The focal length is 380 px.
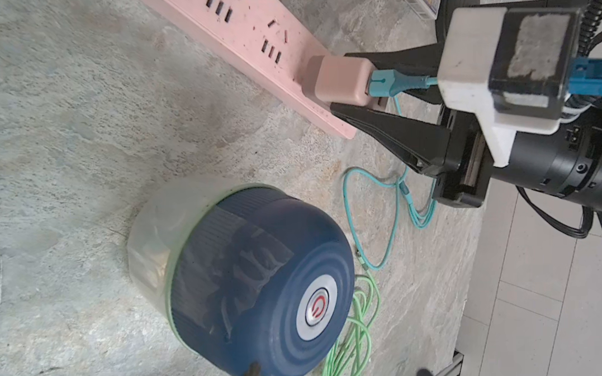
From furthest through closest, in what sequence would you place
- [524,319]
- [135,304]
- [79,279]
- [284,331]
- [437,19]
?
[524,319] > [437,19] > [135,304] > [79,279] > [284,331]

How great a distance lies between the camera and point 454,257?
658 mm

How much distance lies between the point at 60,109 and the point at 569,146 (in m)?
0.29

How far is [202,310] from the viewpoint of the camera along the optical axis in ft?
0.54

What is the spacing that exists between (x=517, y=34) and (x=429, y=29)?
0.30 m

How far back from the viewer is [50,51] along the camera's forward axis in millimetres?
180

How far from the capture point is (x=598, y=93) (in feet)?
0.49

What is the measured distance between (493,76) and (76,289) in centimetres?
22.9

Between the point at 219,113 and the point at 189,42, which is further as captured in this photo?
the point at 219,113

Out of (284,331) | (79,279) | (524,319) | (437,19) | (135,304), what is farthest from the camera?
(524,319)

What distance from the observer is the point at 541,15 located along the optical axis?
5.86 inches

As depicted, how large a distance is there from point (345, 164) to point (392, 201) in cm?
11.4

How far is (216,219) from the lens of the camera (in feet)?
0.59

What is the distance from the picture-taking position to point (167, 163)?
0.23 m

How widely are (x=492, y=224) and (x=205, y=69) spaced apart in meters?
0.74

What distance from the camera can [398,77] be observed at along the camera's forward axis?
25.2 centimetres

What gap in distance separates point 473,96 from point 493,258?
2.382ft

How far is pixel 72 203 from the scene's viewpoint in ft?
0.66

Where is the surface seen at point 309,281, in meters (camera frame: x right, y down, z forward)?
(0.005, 0.038, 0.168)

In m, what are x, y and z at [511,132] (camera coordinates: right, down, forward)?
(0.123, -0.030, 0.205)

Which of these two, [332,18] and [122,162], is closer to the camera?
[122,162]

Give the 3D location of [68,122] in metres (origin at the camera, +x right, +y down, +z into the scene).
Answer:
(-0.110, -0.030, 0.192)

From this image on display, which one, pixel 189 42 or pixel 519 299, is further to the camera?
pixel 519 299
